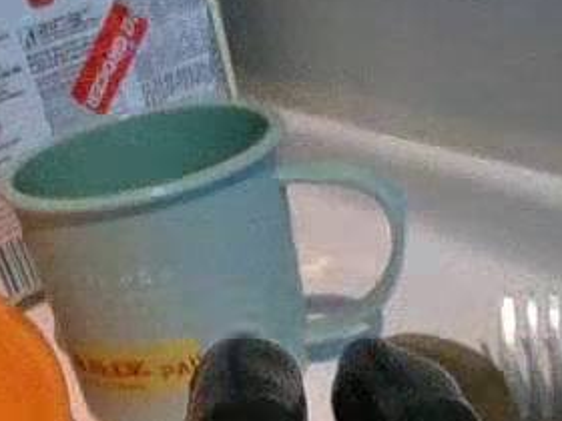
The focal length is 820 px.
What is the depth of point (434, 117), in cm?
30.8
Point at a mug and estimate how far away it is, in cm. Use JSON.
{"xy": [155, 217], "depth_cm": 20.3}
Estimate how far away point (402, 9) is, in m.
0.300
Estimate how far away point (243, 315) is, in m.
0.226
